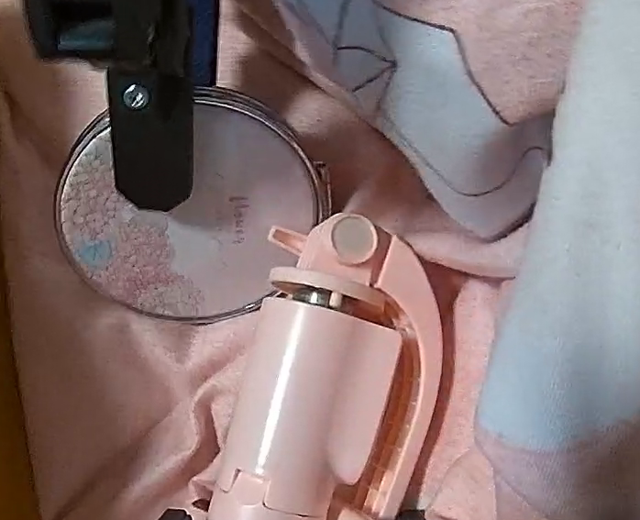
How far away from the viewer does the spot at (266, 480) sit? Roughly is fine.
13 cm
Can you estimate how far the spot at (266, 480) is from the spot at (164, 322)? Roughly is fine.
7 cm
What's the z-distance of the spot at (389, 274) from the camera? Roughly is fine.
14 cm
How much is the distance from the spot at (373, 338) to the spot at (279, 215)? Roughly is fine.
4 cm
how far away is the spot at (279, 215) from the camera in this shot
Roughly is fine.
16 cm
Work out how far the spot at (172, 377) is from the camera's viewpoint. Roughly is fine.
18 cm
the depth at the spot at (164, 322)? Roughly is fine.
18 cm
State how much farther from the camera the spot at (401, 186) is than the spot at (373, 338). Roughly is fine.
2 cm
